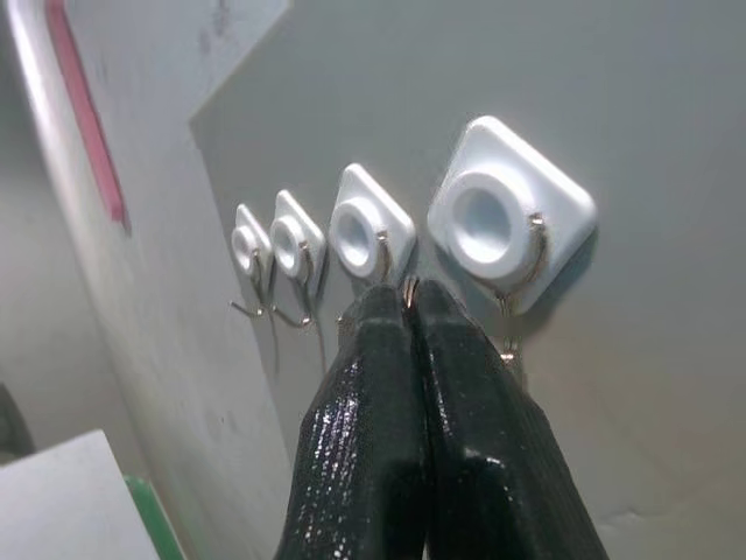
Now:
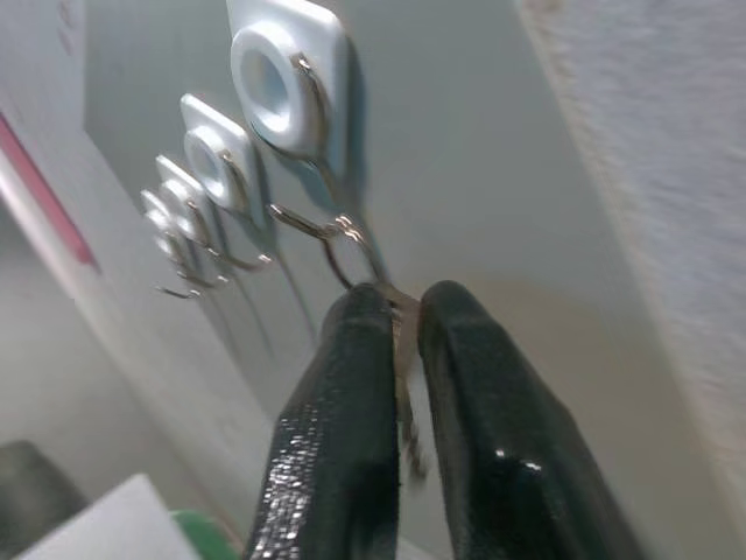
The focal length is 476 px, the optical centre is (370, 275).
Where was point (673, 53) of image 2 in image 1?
out of view
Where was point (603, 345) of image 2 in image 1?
out of view
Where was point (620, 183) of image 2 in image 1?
out of view
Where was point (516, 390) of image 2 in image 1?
on the gripper
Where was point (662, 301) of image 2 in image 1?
out of view
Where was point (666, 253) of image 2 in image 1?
out of view
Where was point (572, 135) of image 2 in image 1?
out of view
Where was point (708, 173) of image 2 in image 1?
out of view
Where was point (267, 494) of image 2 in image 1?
on the gripper
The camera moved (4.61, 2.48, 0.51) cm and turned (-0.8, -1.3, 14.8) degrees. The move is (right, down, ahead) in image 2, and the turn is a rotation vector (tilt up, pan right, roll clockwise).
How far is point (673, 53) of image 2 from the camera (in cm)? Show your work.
In image 1: out of view, so can't triangulate
Depth by eye ≈ 6.4 cm
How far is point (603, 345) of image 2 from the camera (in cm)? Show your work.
In image 1: out of view, so can't triangulate
Depth by eye ≈ 9.3 cm
